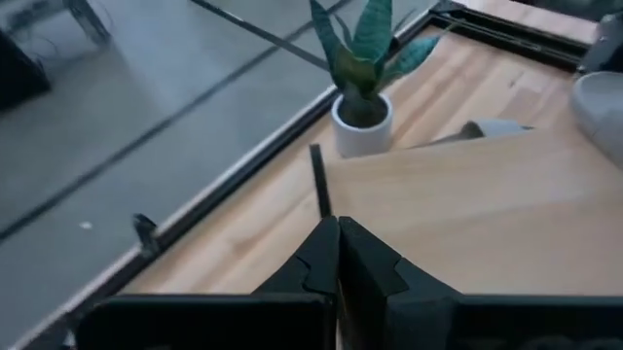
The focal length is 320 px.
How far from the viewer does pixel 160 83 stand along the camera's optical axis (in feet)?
7.406

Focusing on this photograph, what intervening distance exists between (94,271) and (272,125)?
117.2 centimetres

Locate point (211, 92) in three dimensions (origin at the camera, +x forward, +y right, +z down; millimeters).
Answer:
(2131, -691, -574)

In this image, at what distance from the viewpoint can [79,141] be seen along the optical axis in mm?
2007

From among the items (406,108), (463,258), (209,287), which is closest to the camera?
(463,258)

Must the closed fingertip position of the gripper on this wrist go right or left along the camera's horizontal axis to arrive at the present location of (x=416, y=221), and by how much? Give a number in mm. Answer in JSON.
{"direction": "right", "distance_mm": 87}

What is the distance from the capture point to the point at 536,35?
63.1 centimetres

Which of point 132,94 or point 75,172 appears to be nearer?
point 75,172

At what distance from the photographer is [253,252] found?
44.9 centimetres

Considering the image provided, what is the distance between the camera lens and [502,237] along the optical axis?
28.0cm

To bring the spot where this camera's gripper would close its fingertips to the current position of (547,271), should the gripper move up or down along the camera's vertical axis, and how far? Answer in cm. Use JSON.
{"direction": "down", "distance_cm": 6.0}

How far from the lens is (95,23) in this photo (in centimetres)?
260.9

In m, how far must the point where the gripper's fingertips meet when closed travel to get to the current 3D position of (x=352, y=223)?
0.011

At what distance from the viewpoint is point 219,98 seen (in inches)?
82.02

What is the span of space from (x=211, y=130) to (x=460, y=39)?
5.143 feet

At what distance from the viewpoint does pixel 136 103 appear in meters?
2.153

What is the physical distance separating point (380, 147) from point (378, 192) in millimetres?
199

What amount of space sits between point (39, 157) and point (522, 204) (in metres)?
2.544

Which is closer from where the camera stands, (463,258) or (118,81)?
(463,258)

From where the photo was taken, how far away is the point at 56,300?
1.432 metres

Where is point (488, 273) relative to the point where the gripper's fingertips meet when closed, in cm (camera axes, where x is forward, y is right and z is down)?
(15.5, 13.8, 6.2)

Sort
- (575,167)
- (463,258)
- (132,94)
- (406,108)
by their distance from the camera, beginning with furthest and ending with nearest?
(132,94) > (406,108) > (575,167) > (463,258)

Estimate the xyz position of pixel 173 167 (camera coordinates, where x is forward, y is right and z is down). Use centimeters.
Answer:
(179.9, -80.0, -5.6)

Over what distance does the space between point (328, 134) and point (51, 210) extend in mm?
1891

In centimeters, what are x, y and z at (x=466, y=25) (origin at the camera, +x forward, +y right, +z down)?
(68.3, 33.5, -33.2)

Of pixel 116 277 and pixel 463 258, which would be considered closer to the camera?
pixel 463 258

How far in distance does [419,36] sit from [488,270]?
1.951 ft
